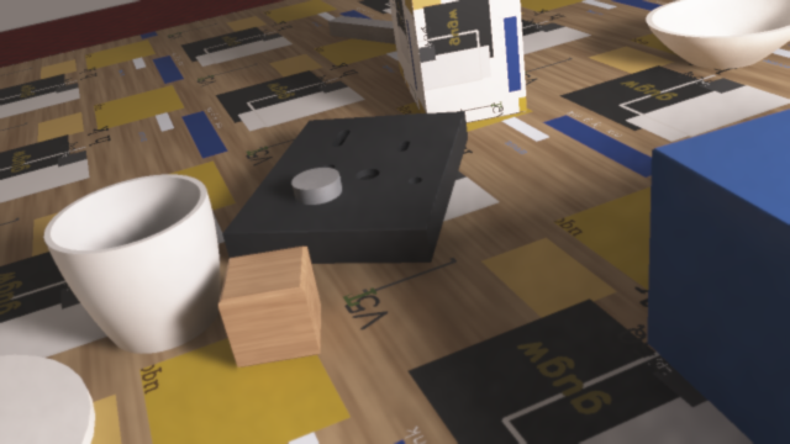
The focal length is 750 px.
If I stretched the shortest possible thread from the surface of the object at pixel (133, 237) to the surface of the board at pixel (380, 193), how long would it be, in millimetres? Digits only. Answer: 14
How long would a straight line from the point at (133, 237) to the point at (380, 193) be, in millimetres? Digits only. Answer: 96
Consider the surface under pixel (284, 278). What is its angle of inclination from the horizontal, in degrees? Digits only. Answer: 0
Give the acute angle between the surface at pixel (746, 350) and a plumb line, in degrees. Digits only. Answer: 0
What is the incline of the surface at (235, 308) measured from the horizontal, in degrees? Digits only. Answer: 88
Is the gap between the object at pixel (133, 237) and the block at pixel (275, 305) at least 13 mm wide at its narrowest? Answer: no
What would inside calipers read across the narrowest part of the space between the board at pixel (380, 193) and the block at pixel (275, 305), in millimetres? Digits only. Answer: 28
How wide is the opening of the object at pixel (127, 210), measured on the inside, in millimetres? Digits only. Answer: 49
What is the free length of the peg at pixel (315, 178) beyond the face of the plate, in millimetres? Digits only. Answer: 7
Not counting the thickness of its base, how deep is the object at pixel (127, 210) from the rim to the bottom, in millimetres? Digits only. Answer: 42
